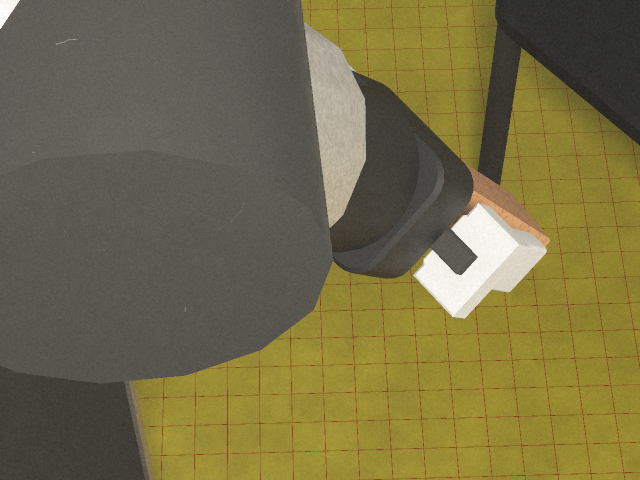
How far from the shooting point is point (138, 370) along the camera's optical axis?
1.357 feet

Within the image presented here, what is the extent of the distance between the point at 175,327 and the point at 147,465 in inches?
36.09

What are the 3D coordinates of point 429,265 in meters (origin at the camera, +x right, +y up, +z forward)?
(0.038, -0.009, 0.548)

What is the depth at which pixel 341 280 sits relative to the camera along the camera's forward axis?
1.951m

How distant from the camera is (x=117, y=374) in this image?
414mm

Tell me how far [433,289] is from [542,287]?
141.8 centimetres

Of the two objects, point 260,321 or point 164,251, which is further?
point 260,321

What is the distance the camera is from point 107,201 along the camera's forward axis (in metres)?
0.351

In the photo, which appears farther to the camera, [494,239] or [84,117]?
[494,239]

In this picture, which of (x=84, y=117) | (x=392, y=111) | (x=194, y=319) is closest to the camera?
(x=84, y=117)

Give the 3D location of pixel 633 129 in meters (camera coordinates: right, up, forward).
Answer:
(0.298, 0.105, 1.512)

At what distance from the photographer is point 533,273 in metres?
1.957

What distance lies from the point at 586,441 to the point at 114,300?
1503mm

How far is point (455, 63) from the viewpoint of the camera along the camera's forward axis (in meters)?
2.144

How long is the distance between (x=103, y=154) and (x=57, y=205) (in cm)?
2.1

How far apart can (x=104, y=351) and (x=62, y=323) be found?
0.017 m

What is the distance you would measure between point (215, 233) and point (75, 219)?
0.106 ft

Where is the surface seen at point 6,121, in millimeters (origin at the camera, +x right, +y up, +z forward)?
(-68, 26, 347)

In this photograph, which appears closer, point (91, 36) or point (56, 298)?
point (91, 36)

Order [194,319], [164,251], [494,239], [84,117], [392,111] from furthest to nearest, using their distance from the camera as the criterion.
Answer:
[494,239]
[392,111]
[194,319]
[164,251]
[84,117]

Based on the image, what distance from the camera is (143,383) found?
1.872 metres

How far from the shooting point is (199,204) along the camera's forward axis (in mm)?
355

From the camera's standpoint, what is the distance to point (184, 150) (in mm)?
341
